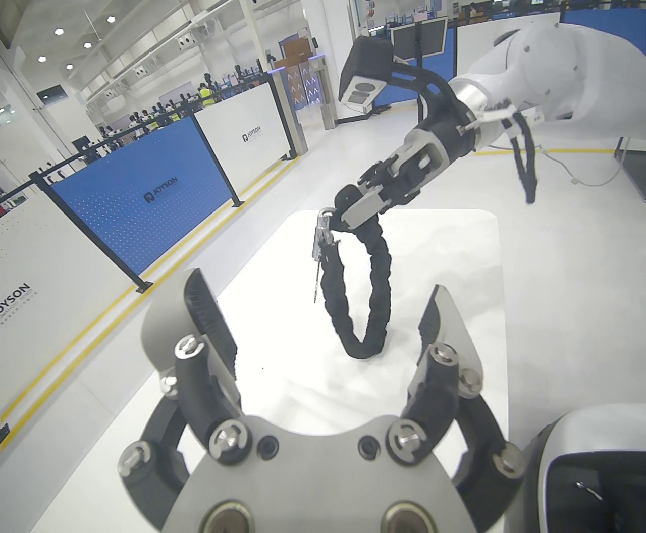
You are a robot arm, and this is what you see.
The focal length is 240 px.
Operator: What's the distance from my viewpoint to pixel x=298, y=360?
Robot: 0.42 metres
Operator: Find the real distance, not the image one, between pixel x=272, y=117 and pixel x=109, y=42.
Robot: 4.64 metres
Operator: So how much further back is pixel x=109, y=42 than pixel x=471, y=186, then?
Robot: 2.30 metres
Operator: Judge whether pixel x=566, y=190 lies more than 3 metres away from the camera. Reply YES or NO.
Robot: NO
